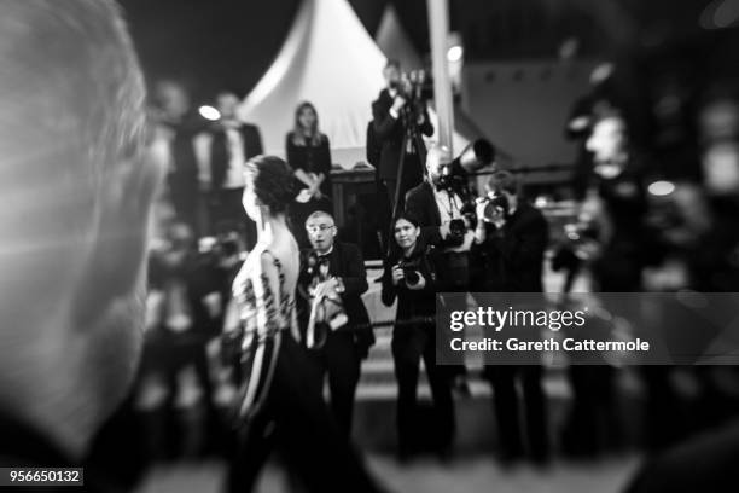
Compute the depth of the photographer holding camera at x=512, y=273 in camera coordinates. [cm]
I'd say 280.7cm.
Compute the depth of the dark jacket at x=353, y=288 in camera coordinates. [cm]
I'd say 289.8cm.
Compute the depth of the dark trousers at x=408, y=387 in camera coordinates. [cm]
I'd say 290.2cm.
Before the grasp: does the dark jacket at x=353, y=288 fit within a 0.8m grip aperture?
Yep
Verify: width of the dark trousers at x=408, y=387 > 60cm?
Nope
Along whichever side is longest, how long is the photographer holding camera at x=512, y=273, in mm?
It comes to about 1701mm.
